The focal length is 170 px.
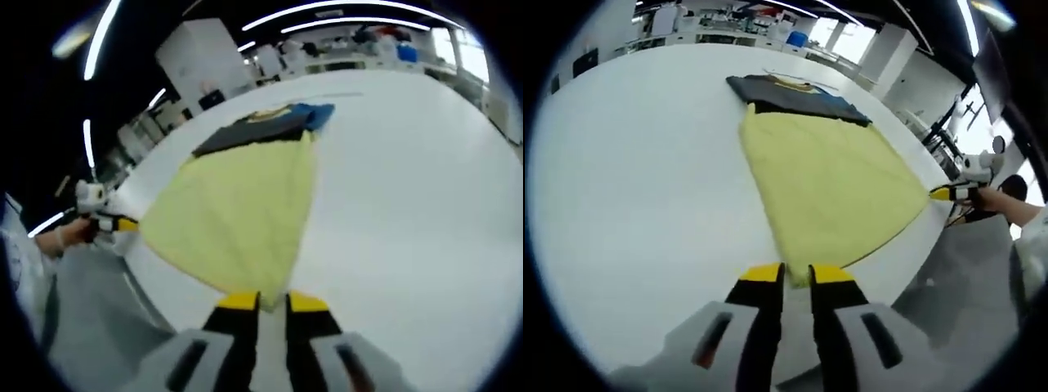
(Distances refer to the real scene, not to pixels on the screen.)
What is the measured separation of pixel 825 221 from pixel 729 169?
10.9 centimetres

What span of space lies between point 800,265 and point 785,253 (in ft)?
0.050

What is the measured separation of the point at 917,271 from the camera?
172mm

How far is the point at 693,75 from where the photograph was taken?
0.276 metres

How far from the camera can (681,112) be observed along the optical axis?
0.620 feet

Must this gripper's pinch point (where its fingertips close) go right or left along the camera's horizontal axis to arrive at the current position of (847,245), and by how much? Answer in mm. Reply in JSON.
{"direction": "right", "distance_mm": 55}

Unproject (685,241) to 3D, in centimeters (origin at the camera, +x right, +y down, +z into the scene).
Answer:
(-8.3, 3.8, 10.8)

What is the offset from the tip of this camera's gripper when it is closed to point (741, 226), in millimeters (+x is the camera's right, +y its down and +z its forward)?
(-40, -22, 11)

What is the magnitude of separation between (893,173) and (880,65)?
4.526m

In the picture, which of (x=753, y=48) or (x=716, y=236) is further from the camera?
(x=753, y=48)

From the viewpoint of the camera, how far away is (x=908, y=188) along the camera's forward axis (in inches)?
11.24

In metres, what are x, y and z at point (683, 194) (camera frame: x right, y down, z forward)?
(-0.098, 0.002, 0.129)

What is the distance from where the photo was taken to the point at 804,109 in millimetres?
297

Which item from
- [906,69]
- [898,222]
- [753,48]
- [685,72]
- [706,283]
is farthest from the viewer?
[906,69]

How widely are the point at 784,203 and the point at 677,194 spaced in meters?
0.100

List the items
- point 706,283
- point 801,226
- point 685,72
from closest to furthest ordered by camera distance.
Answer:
point 706,283, point 801,226, point 685,72

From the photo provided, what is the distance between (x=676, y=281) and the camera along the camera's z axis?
0.087 metres

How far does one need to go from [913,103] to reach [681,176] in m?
5.415

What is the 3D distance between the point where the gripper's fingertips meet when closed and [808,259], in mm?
20

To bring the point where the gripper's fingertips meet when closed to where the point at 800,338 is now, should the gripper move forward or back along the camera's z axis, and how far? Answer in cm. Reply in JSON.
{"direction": "back", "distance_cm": 3.1}

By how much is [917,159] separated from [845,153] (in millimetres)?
376

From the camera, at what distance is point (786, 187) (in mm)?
174

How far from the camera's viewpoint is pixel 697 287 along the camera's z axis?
3.64 inches

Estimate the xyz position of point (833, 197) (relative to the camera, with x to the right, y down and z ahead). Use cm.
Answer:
(4.5, 0.7, 19.0)

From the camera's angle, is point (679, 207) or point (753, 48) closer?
point (679, 207)

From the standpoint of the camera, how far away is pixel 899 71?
3.056 meters

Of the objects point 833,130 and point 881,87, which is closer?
point 833,130
